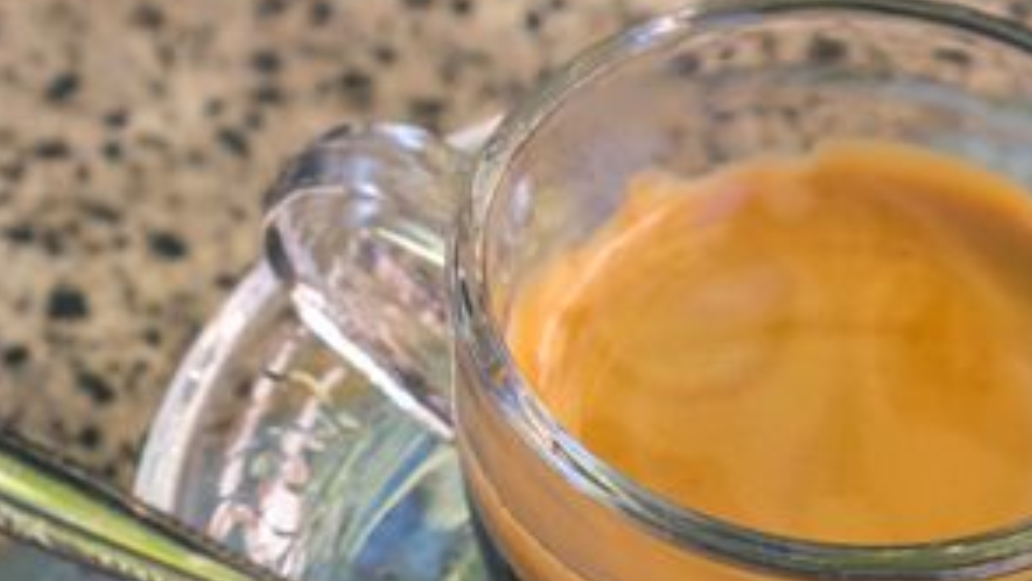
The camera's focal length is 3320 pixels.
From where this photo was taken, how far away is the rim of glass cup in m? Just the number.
0.245
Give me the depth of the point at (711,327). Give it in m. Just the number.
0.289
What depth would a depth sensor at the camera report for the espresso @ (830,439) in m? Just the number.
0.276
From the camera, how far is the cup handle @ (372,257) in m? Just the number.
0.290
